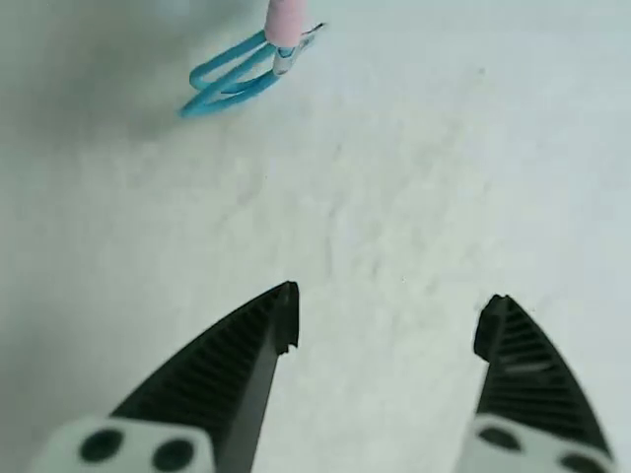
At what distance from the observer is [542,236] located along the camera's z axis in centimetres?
29.4

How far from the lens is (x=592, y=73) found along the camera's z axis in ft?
1.00

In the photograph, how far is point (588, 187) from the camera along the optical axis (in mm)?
299

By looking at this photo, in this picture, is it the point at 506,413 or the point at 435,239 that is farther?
the point at 435,239

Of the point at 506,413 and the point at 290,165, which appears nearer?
the point at 506,413

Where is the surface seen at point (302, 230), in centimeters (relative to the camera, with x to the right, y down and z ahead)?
(-0.5, -0.1, 27.6)

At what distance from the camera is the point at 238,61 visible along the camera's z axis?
0.910 ft

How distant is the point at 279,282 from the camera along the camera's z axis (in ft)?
0.90

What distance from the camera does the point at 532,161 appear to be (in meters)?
0.30

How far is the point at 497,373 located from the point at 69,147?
0.26 meters

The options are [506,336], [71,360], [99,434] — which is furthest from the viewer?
[71,360]

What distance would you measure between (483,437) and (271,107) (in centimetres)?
23.7

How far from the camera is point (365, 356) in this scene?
276 millimetres

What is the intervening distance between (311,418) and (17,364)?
17.1 centimetres

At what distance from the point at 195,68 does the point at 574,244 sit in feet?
0.88

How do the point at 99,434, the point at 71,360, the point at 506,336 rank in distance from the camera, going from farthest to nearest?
1. the point at 71,360
2. the point at 506,336
3. the point at 99,434

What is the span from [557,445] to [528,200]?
25.0 centimetres

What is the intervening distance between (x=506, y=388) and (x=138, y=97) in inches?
10.05

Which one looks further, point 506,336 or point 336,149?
point 336,149

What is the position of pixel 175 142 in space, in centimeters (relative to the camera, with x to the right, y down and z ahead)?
(-8.2, -5.4, 27.0)

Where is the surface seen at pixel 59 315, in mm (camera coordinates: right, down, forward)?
(-144, 49, 258)

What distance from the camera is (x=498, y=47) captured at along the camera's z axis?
0.30 m

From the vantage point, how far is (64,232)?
10.26 inches
